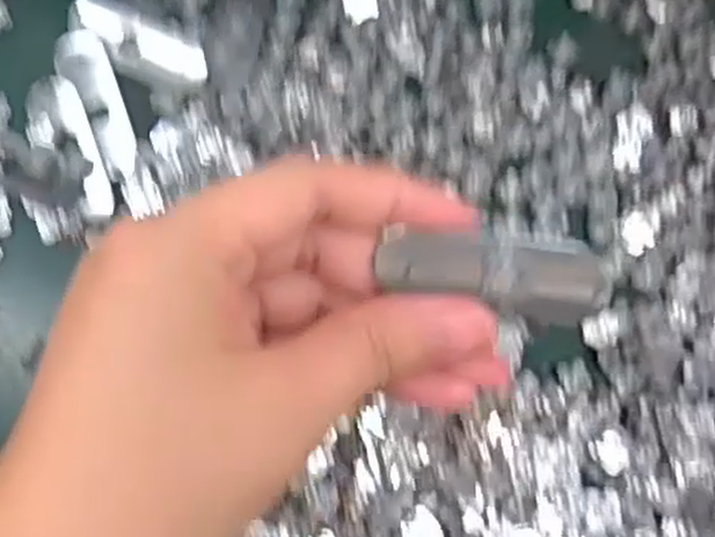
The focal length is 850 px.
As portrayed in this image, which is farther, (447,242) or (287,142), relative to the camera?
(287,142)

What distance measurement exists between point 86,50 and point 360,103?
0.10 meters

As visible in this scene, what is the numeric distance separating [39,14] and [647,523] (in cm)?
25.8

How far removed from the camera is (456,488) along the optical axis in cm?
28.0

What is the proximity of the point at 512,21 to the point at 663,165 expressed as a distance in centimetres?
7.1

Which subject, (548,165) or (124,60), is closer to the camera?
(124,60)

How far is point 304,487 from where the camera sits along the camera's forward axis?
0.27m

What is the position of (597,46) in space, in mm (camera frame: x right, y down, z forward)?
(81, -79, 324)

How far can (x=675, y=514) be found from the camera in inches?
11.58

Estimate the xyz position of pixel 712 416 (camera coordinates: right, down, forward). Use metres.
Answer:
(0.108, 0.046, 0.303)

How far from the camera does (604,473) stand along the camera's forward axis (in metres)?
0.29

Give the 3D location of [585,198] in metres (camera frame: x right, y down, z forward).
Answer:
(0.073, -0.024, 0.312)

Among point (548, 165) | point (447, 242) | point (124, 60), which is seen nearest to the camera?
point (447, 242)

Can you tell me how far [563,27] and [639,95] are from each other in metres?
0.04

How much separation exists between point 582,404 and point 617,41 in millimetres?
129

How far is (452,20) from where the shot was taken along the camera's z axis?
0.32 metres

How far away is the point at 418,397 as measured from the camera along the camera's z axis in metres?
0.21

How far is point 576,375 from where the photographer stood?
298 millimetres

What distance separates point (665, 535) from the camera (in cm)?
29.3

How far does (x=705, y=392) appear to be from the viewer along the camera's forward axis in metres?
0.30

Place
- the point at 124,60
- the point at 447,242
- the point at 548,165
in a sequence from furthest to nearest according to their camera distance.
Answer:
the point at 548,165 > the point at 124,60 > the point at 447,242

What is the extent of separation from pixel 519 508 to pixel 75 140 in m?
0.18
